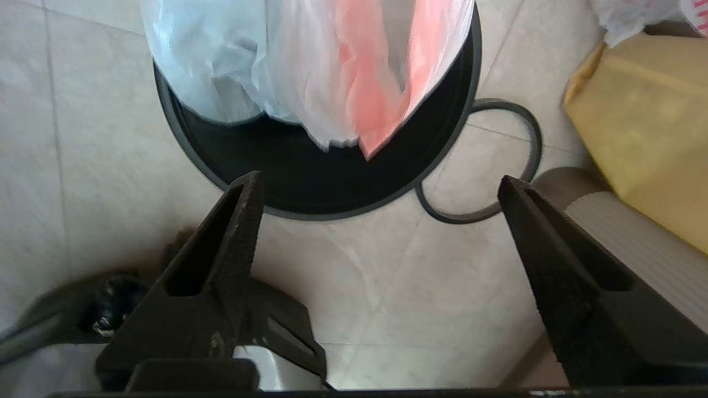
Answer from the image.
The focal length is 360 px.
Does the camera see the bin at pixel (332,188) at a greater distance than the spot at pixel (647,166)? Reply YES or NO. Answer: NO
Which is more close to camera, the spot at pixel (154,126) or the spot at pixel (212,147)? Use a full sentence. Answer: Comparing the spot at pixel (154,126) and the spot at pixel (212,147), the smaller distance from the camera belongs to the spot at pixel (212,147).
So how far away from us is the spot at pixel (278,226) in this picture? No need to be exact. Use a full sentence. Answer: From where the picture was taken, the spot at pixel (278,226) is about 26 inches away.
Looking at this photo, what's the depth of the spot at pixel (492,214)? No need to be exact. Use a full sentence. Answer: The spot at pixel (492,214) is at a depth of 29 inches.
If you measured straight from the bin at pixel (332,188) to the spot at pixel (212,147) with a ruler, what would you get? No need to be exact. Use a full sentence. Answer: The segment joining the bin at pixel (332,188) and the spot at pixel (212,147) has a length of 4 inches.
